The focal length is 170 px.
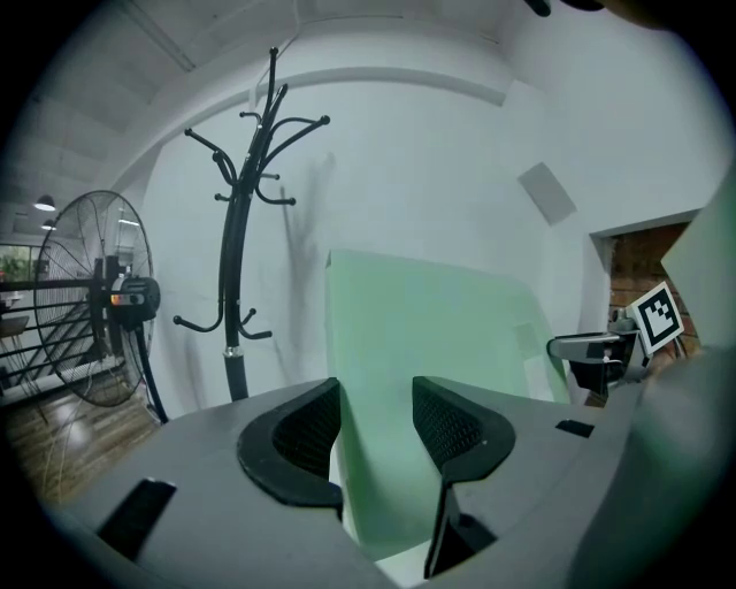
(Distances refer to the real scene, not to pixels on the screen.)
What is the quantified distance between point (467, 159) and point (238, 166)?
937 millimetres

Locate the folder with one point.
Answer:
(449, 335)

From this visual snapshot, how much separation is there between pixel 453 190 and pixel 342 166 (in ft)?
1.31

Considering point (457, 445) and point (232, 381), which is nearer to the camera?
point (457, 445)

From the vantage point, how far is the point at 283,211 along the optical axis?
54.5cm

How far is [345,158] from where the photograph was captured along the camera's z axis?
52.9cm

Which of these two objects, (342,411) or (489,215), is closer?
(342,411)

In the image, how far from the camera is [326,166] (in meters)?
0.53

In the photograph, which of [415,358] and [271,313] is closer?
[415,358]

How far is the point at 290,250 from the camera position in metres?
0.55

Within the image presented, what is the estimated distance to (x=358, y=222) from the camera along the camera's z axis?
538mm

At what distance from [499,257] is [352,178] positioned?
57.7 cm

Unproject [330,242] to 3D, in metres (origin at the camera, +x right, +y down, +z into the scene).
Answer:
(-0.139, -0.169, 0.544)

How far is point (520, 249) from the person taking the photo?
0.52 m

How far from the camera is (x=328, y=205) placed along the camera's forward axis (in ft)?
1.77

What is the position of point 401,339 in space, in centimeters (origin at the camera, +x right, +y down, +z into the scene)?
(1.8, 2.9, 10.7)

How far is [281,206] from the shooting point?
1.786 feet

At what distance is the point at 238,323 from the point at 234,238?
19.4 cm
